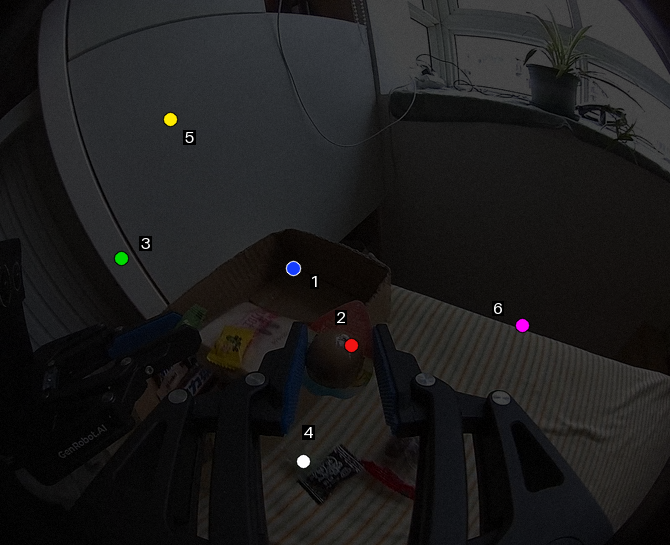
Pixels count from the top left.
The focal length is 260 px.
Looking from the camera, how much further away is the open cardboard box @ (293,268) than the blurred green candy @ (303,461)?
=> 0.183 m
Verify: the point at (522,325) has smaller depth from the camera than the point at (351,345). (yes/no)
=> no
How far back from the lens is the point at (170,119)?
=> 0.234 m
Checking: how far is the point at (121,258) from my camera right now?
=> 0.232 m
